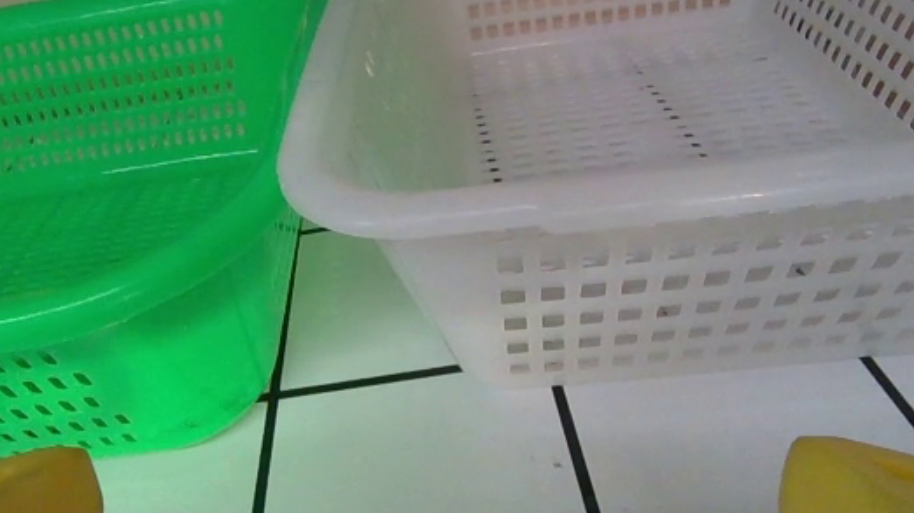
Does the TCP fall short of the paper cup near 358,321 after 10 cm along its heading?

can't see any paper cup

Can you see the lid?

no

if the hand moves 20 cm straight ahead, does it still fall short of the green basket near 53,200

yes

